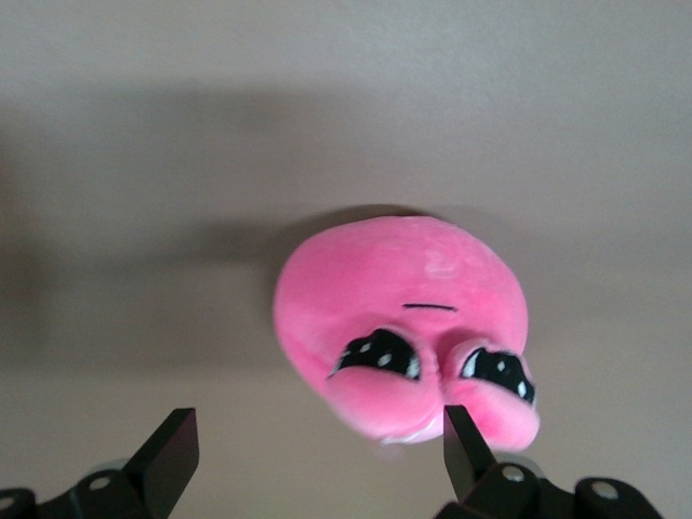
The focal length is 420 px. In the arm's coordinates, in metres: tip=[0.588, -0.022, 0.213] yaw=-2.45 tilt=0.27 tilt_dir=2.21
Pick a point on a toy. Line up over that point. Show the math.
Toy: pixel (402, 321)
Going straight down, the gripper lands at: (331, 296)
Gap right in the picture ≈ 0.042 m
Gap up in the picture ≈ -0.007 m
Picture right, in the arm's axes = (cos(yaw), sin(yaw)) = (cos(-2.45), sin(-2.45)) = (-0.770, -0.638)
Picture up, in the arm's axes = (-sin(yaw), cos(yaw)) = (0.638, -0.770)
Move = gap right × picture right + gap up × picture up = 0.042 × (-0.770, -0.638) + (-0.007) × (0.638, -0.770) = (-0.037, -0.021) m
Target = tip + move = (0.588, -0.022) + (-0.037, -0.021) = (0.551, -0.043) m
Length of the move = √((-0.037)² + (-0.021)²) = 0.043 m
Lined up before the move (within 0.02 m)? 0.043 ≥ 0.02, so no
